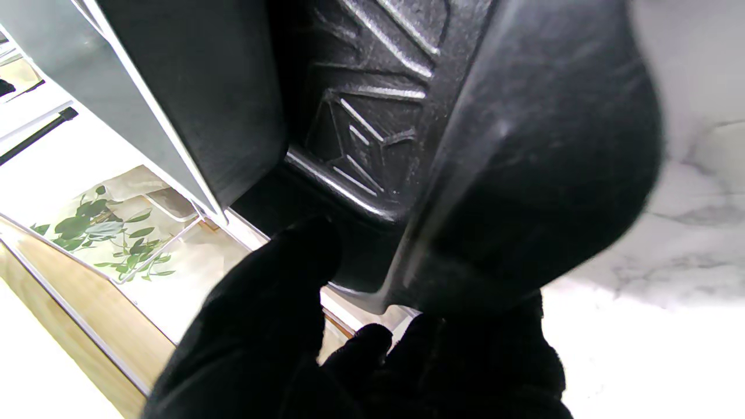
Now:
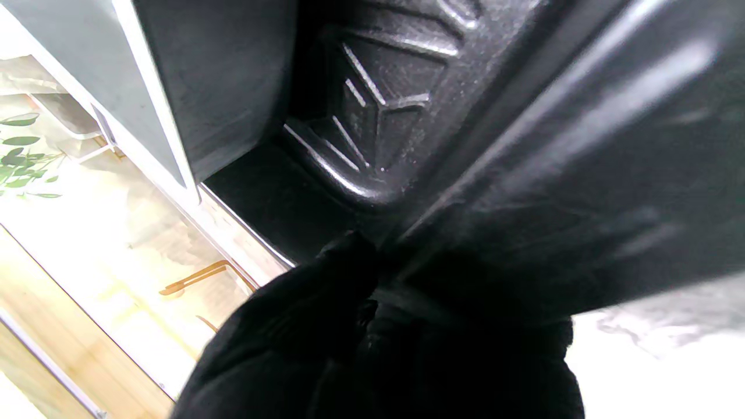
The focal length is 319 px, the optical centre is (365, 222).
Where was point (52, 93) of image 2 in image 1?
[160, 190]
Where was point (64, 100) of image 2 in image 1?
[169, 194]
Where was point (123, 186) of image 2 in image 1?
[219, 254]
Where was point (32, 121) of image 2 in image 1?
[148, 215]
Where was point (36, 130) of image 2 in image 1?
[151, 221]
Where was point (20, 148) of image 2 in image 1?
[141, 238]
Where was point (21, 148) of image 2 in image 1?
[142, 238]
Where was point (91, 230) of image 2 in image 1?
[200, 297]
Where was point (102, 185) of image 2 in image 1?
[204, 256]
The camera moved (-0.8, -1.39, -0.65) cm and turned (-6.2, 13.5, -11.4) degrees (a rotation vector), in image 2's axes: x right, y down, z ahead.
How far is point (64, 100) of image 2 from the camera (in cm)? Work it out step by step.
Same point in image 1: (169, 194)
Lens distortion: small
Corrected for the turn = (169, 194) rotated by (6.2, -13.5, 11.4) degrees = (55, 93)
Shift in x = 55 - 64 = -9 px, too small to triangulate
Depth by eye ≈ 76.9 cm
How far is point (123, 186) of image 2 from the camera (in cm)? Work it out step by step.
Same point in image 1: (219, 254)
Lens distortion: small
Corrected for the turn = (219, 254) rotated by (6.2, -13.5, 11.4) degrees = (115, 179)
Shift in x = 115 - 123 = -8 px, too small to triangulate
Depth by eye ≈ 73.3 cm
